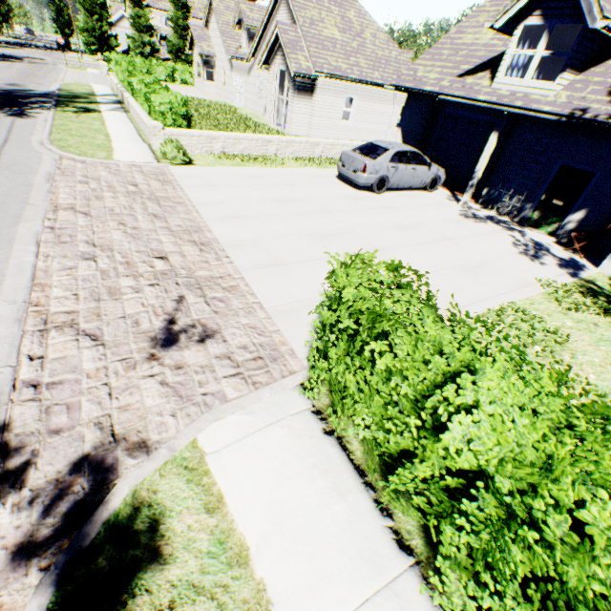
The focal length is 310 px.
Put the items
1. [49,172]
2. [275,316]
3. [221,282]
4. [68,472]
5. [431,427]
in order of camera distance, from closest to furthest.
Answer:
1. [431,427]
2. [68,472]
3. [275,316]
4. [221,282]
5. [49,172]

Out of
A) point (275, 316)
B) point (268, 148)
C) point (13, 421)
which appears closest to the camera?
point (13, 421)

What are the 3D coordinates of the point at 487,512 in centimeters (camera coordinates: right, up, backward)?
(125, -142, -210)

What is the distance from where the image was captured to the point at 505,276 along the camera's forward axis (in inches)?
303

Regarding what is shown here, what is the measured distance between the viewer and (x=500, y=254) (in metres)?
8.82

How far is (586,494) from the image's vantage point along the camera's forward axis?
5.30 feet

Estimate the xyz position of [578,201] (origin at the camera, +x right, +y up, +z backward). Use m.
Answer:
(8.94, 3.40, -10.02)

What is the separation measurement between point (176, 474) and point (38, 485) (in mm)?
1173

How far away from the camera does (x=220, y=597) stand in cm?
230

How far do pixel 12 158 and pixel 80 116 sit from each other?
7272 millimetres

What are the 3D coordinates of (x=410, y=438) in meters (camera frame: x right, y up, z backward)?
(0.90, -1.15, -2.63)

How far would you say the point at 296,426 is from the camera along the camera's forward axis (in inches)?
138

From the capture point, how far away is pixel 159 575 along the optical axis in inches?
92.5

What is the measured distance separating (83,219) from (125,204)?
1.14 meters

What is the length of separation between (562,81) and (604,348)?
8395 mm

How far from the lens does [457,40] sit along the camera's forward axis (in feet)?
42.4

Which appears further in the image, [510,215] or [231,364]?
[510,215]

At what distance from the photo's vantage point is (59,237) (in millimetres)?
5988

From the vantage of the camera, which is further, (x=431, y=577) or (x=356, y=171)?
(x=356, y=171)

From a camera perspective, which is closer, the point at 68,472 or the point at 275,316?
the point at 68,472

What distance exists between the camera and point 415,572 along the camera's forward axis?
2602mm

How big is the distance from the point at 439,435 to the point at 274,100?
25.0m

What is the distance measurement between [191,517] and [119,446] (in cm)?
107
